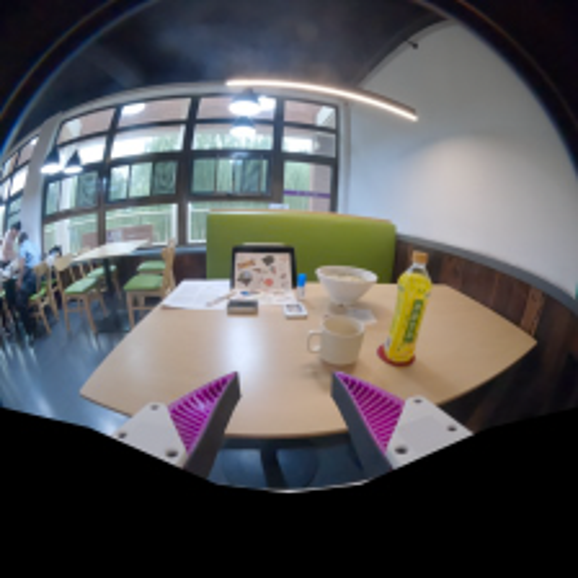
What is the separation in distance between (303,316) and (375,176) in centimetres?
226.6

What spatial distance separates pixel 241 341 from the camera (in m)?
0.48

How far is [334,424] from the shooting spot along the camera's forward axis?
0.28 metres

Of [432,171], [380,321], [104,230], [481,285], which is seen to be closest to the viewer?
[380,321]

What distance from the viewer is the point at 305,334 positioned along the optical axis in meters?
0.53

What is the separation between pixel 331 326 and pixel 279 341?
0.12m

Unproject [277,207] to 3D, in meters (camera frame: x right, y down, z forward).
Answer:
(-0.189, -1.160, 3.130)

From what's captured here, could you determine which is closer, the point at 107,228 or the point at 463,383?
the point at 463,383

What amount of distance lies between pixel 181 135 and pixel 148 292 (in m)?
2.39

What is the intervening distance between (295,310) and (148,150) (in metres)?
3.36

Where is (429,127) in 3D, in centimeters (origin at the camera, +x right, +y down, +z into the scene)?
(113.8, -130.8, 118.4)

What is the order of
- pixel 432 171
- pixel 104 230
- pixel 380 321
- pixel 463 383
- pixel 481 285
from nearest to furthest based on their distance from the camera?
pixel 463 383
pixel 380 321
pixel 481 285
pixel 432 171
pixel 104 230

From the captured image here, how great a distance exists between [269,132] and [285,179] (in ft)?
2.65

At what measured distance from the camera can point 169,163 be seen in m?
2.52

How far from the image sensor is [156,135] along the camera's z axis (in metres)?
2.25

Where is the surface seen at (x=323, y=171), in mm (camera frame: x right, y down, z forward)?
(521, -1813, 3166)

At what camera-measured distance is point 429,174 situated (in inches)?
53.26

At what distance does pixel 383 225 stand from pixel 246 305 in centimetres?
125.8

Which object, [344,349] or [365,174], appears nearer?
[344,349]

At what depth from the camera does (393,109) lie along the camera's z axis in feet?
3.26

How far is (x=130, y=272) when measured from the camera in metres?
2.55

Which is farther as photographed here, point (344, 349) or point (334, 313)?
point (334, 313)

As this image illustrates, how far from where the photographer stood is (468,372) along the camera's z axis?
0.35 meters
